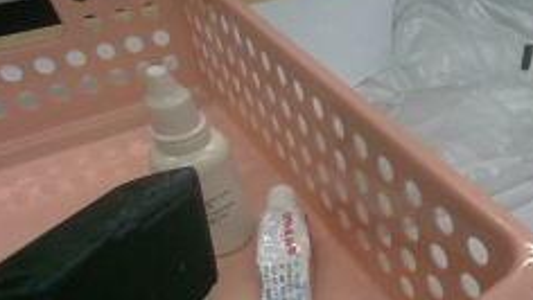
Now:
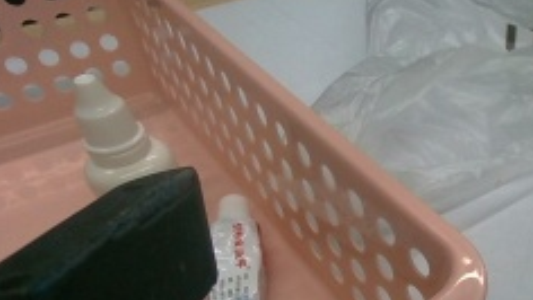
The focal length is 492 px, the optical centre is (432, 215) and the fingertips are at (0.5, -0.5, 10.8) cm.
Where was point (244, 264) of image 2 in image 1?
[294, 251]
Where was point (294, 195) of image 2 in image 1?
[345, 186]
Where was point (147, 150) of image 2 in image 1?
[208, 139]
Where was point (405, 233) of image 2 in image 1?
[464, 222]
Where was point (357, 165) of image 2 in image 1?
[418, 157]
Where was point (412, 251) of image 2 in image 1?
[470, 240]
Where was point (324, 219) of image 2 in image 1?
[375, 209]
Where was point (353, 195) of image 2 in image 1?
[411, 185]
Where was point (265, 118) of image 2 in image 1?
[321, 111]
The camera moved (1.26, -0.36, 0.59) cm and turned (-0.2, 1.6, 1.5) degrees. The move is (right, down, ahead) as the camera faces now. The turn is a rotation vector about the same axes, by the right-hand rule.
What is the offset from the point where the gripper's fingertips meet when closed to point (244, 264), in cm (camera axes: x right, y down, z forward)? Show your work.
Match in image 1: (294, 251)
Lens distortion: small
With the camera's turn undone = (294, 251) rotated by (0.2, -1.6, -1.5) degrees = (280, 253)
Shift in x = 280 - 244 = 36 px
Pixels from centre = 280 - 432 = -152 px
Depth = (focal length × move right - pixels from centre × move ahead) / shift = (492 × 1.26 - (-152) × 0.59) / 36 = (619.92 - (-89.68)) / 36 = 709.6 / 36 = 19.7 cm
Right of the camera = (x - centre x) × depth / focal length = (244 - 432) × 19.7 / 492 = -7.5 cm
Down from the camera = (y - centre y) × depth / focal length = (264 - 215) × 19.7 / 492 = 2.0 cm
Offset = (right, down, depth) - fingertips = (-7.5, 2.0, 19.7) - (0.5, -0.5, 10.8) = (-8.0, 2.5, 8.9) cm
Would closing now pinch that exact spot? no
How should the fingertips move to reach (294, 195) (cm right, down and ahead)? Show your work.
Match in image 1: (345, 186)
Lens distortion: small
With the camera's turn undone = (345, 186) rotated by (0.2, -1.6, -1.5) degrees = (330, 187)
Shift in x = 330 - 294 = 36 px
Pixels from centre = 330 - 432 = -102 px
Depth = (focal length × move right - pixels from centre × move ahead) / shift = (492 × 1.26 - (-102) × 0.59) / 36 = (619.92 - (-60.18)) / 36 = 680.1 / 36 = 18.9 cm
Right of the camera = (x - centre x) × depth / focal length = (294 - 432) × 18.9 / 492 = -5.3 cm
Down from the camera = (y - centre y) × depth / focal length = (195 - 215) × 18.9 / 492 = -0.8 cm
Offset = (right, down, depth) - fingertips = (-5.3, -0.8, 18.9) - (0.5, -0.5, 10.8) = (-5.8, -0.3, 8.1) cm
Would closing now pinch that exact spot? no
